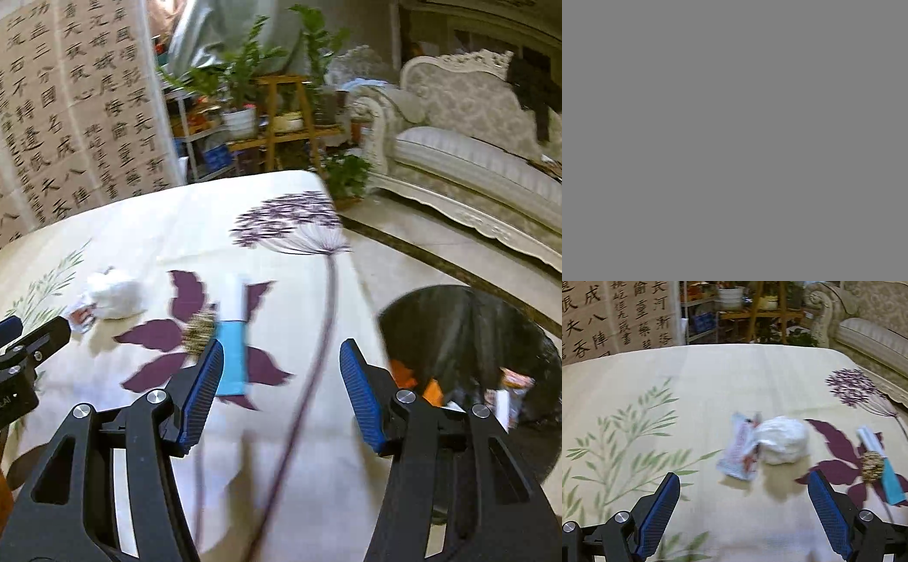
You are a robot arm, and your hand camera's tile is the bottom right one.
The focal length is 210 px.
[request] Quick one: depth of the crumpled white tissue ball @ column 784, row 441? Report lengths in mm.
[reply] 153 millimetres
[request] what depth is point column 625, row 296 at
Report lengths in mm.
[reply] 645 millimetres
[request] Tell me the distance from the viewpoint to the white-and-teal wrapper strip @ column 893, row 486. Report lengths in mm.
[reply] 146 millimetres
